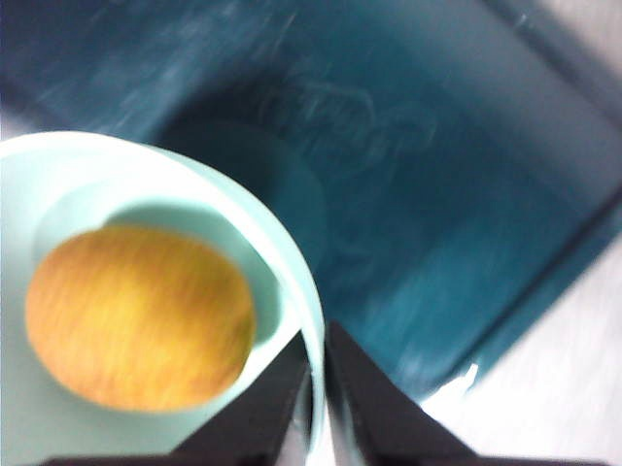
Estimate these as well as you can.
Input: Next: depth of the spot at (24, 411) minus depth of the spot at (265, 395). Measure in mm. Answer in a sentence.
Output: It's 54mm farther away.
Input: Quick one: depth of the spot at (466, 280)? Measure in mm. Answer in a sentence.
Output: The camera is 196mm from the spot at (466, 280).
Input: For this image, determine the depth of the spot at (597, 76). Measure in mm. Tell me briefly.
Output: Depth: 173mm.
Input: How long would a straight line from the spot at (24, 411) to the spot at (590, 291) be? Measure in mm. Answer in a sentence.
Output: That's roughly 227mm.
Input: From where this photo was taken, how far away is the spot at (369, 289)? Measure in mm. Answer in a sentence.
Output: The camera is 197mm from the spot at (369, 289).
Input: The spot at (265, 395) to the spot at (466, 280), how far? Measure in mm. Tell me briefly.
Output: Looks like 136mm.
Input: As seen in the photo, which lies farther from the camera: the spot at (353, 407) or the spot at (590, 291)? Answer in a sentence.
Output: The spot at (590, 291) is more distant.
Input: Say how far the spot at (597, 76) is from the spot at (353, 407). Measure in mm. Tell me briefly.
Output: Roughly 167mm in a straight line.
